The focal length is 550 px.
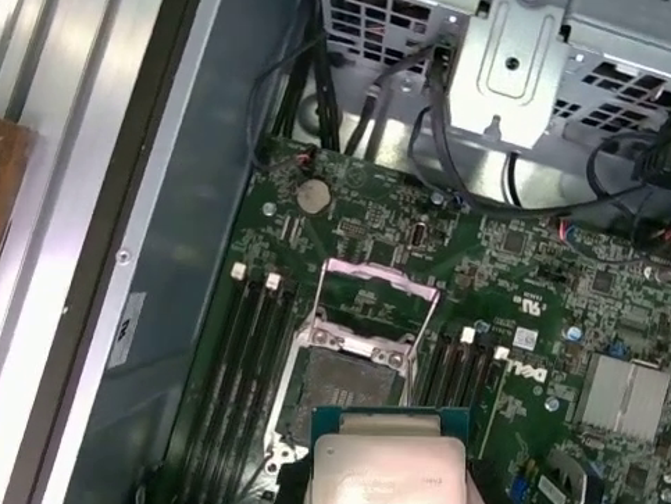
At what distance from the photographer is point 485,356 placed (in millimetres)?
313

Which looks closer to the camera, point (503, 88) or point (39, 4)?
point (503, 88)

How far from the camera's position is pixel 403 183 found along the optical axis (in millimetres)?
331

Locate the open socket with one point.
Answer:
(339, 372)

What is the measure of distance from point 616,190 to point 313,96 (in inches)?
7.90

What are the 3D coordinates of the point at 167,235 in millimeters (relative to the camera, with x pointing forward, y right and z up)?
(233, -70, 7)

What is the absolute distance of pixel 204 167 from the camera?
0.836 ft

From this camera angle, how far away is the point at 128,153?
183mm

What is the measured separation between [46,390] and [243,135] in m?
0.169

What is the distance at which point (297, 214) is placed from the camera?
33.2cm

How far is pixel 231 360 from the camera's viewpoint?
0.325m

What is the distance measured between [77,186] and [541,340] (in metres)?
0.306

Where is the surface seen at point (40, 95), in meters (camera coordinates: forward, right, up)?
(0.365, -0.191, 0.102)

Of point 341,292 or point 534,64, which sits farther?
point 341,292

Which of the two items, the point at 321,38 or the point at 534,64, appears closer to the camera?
the point at 534,64

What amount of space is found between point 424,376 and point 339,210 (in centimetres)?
11.1

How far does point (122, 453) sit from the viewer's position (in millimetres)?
266

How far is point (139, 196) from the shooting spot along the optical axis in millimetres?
183
